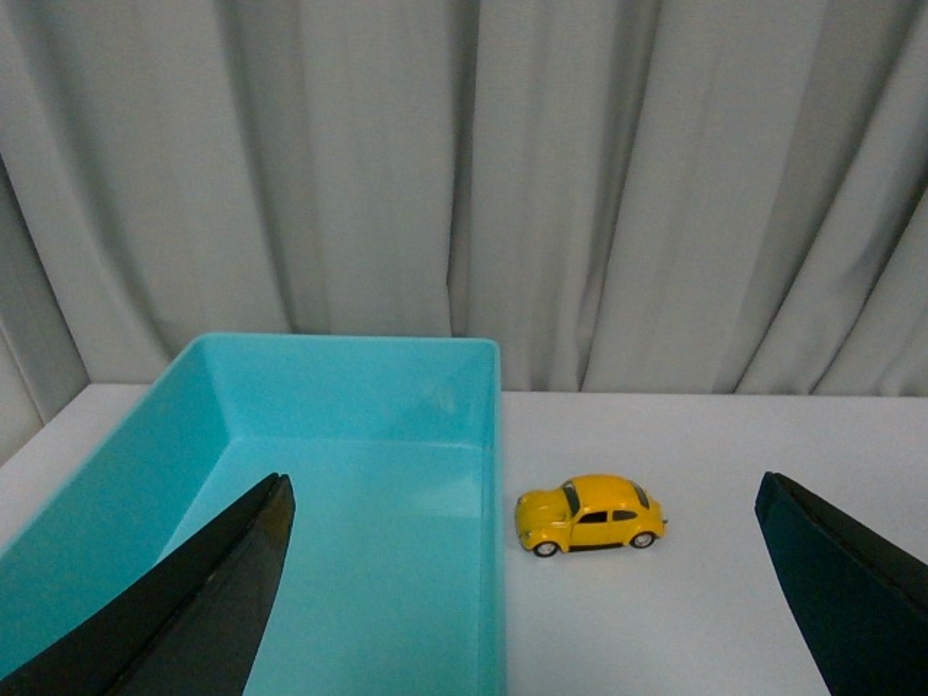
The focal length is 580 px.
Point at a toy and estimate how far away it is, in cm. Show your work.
Position in the image: (601, 511)
Endpoints: (517, 520), (660, 507)
Size in pixels = √((660 - 517)² + (520 - 507)²) = 144 px
Real size ≈ 10.1 cm
Depth = focal length × real size / size in pixels = 580 × 10.1 / 144 = 40.7 cm
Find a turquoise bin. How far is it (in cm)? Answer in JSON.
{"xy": [382, 427], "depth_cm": 49.3}
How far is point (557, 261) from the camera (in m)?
0.48
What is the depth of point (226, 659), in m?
0.08
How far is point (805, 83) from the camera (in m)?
0.40
